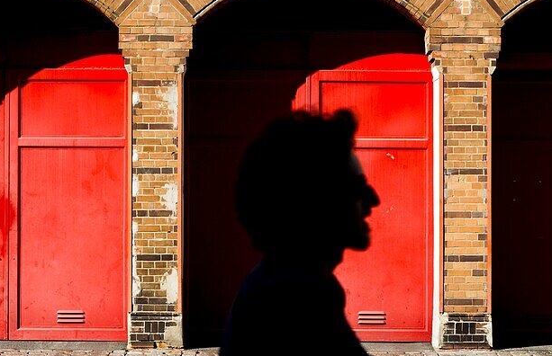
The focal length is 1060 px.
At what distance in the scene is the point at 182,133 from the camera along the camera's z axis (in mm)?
11238

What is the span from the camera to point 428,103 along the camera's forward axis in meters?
11.7

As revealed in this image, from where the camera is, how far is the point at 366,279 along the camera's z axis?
1180 centimetres

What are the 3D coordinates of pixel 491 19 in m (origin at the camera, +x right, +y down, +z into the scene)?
(2.28, -1.69, 11.27)

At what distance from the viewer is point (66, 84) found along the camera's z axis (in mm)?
11714

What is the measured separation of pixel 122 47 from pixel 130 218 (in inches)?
71.3

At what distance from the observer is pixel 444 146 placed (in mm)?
11240

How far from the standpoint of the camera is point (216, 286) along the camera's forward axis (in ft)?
38.7

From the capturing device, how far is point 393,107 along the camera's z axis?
1178 cm

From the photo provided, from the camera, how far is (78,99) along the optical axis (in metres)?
11.7

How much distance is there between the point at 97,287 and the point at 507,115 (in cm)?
493

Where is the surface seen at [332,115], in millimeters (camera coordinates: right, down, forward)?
(119, -131, 2234)

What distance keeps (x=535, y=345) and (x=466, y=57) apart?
326 centimetres

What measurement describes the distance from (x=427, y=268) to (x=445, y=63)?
2.27m

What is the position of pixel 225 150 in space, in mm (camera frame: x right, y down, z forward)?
(-554, -302, 11728)

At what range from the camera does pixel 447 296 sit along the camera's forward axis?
1127 centimetres

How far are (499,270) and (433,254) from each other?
2.63 ft

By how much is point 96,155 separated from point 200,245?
1.51 m
